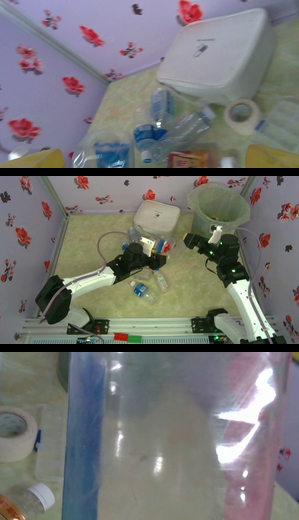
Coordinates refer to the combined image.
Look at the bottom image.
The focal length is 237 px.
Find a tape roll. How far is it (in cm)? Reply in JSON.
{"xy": [6, 431], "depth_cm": 28.8}
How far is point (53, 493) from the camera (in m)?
0.301
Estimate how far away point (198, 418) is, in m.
0.058
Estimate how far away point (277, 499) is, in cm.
50.7
